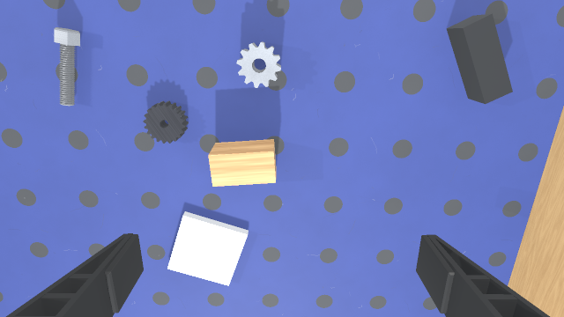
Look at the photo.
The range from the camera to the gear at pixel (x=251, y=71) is 24cm.
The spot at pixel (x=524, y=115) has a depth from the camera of 28cm.
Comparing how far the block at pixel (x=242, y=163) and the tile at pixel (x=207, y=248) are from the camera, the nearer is the block.
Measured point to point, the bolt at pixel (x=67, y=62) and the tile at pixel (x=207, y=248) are 18cm apart.
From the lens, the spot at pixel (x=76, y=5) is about 25cm away.
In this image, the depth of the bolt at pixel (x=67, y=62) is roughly 25cm.
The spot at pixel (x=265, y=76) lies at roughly 24cm from the camera.
